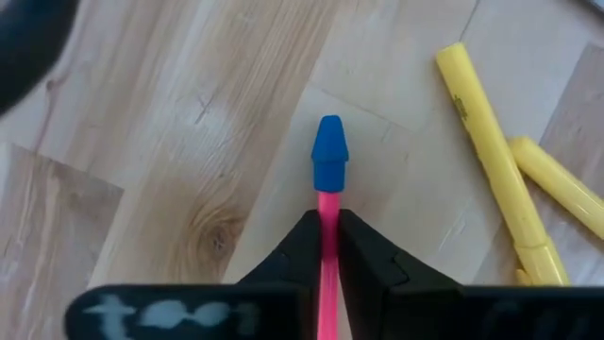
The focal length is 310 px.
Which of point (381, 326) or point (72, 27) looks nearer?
point (381, 326)

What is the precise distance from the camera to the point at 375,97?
4.08 inches

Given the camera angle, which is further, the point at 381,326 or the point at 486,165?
the point at 486,165

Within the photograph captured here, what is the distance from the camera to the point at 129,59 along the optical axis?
0.330ft

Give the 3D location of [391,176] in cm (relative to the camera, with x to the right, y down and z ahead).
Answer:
(3.0, 0.1, 10.7)

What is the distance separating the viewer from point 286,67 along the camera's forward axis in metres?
0.102

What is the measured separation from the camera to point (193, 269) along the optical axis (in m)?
0.109

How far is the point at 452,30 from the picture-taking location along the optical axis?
102 millimetres

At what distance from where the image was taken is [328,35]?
0.332ft

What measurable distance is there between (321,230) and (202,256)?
0.046 metres

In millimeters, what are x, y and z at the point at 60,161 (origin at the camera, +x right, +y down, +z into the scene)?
(-83, -4, 104)

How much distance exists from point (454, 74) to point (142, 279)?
5.09 inches

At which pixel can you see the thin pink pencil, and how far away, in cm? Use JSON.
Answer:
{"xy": [328, 208], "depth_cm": 9.9}

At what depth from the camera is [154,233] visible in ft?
0.352

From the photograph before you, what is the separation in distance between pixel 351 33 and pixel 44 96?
10.5cm

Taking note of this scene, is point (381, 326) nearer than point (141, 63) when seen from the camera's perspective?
Yes

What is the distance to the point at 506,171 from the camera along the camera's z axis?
0.101m

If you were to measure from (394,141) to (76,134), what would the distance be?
0.109 meters
